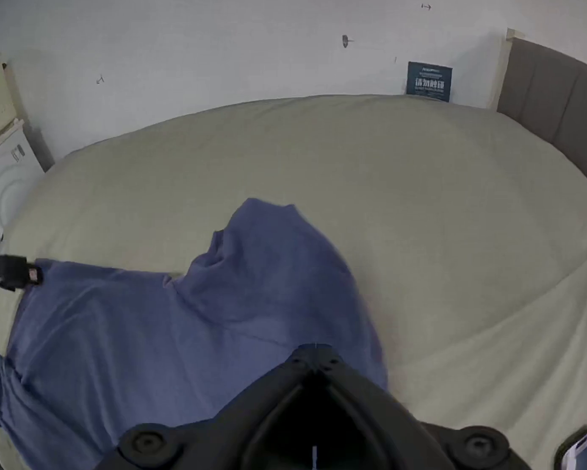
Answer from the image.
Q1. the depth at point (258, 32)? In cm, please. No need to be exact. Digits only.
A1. 60

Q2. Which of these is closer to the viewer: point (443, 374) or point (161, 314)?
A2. point (443, 374)

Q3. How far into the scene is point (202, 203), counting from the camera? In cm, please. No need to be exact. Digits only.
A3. 35

